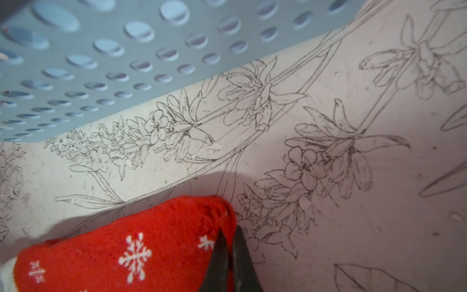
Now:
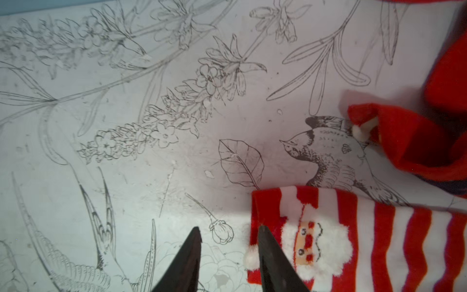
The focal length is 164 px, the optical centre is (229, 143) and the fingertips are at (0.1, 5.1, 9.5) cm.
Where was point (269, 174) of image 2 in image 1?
out of view
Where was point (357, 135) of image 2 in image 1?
out of view
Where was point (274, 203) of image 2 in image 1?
out of view
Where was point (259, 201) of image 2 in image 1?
out of view
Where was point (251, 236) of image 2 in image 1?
out of view
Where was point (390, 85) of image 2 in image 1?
out of view
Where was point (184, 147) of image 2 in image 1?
[275, 271]
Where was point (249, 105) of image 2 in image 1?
[385, 205]
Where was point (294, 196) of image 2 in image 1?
out of view
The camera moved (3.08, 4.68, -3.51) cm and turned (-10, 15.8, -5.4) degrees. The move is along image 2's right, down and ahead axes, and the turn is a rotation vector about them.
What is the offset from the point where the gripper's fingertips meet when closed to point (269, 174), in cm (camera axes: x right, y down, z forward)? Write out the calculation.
In image 1: out of view, so can't triangulate
Depth ≈ 13.9 cm
Right of the camera = (x - centre x) × depth / focal length = (269 - 229) × 13.9 / 164 = 3.4 cm
Down from the camera = (y - centre y) × depth / focal length = (174 - 143) × 13.9 / 164 = 2.6 cm
From the fingertips = (right, down, depth) - fingertips = (3.4, 2.6, 13.9) - (0.1, 5.1, 9.5) = (3.3, -2.5, 4.4) cm
Between the fingers? no
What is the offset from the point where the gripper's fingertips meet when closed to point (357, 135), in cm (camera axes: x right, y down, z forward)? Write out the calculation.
In image 1: out of view, so can't triangulate
Depth ≈ 12.6 cm
Right of the camera = (x - centre x) × depth / focal length = (357 - 229) × 12.6 / 164 = 9.8 cm
Down from the camera = (y - centre y) × depth / focal length = (135 - 143) × 12.6 / 164 = -0.6 cm
From the fingertips = (right, down, depth) - fingertips = (9.8, -0.6, 12.6) - (0.1, 5.1, 9.5) = (9.7, -5.7, 3.1) cm
Between the fingers? no
